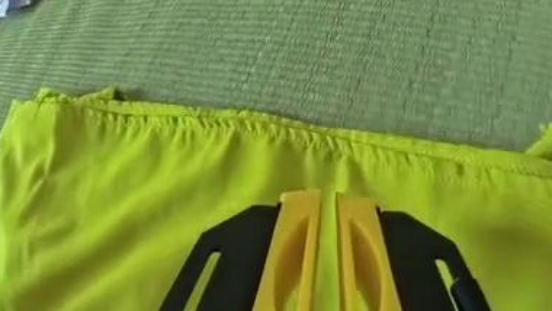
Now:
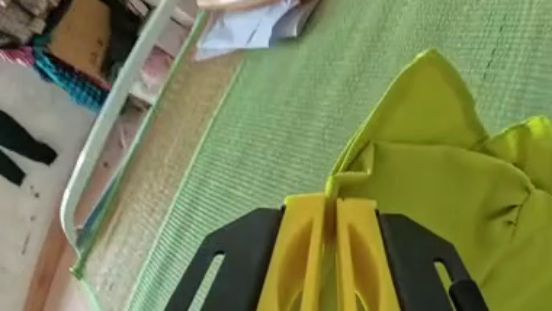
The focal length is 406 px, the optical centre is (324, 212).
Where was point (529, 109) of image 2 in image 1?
[166, 52]
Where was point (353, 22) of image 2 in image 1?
out of view
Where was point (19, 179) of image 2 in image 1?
out of view
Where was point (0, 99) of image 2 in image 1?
out of view
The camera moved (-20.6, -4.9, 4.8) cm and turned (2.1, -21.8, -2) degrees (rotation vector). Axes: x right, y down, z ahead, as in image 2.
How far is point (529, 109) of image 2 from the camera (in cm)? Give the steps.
Same point in image 1: (166, 52)
Lens distortion: too large to triangulate
Estimated depth ≈ 36.9 cm
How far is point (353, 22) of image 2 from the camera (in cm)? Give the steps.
Same point in image 1: out of view, so can't triangulate
Estimated depth ≈ 57.8 cm
